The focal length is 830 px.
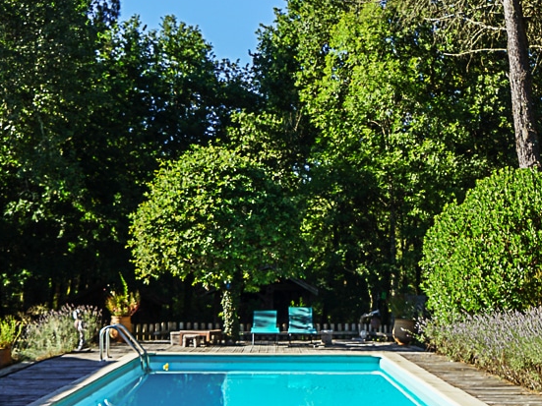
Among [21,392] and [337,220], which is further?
[337,220]

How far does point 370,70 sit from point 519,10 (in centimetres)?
628

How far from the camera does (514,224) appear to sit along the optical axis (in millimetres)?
12438

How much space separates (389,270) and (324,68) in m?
6.36

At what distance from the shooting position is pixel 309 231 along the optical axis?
2190 centimetres

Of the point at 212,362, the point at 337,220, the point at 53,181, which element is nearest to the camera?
the point at 212,362

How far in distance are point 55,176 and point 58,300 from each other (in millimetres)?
5640

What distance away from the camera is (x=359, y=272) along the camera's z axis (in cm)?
2303

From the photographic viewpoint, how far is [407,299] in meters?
20.7

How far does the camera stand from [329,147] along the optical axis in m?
22.3

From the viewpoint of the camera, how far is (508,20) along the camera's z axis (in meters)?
15.5

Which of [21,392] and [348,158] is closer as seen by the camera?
[21,392]

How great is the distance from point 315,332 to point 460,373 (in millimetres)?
7202

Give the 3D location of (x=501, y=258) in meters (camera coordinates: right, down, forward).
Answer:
(3.52, 0.84, 12.48)

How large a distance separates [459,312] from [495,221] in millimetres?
1764

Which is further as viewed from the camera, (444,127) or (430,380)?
(444,127)

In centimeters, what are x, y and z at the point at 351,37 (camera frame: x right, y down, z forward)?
(219, -443, 2241)

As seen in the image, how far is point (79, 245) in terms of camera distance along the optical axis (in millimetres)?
22614

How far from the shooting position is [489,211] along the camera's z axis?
41.7 feet

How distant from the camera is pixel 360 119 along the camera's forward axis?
70.6ft

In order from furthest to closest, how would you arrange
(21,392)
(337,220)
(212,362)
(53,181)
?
(337,220) > (53,181) > (212,362) > (21,392)

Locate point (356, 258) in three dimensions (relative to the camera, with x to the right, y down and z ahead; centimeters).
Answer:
(246, 158, 2365)

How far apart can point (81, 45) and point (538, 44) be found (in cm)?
1050
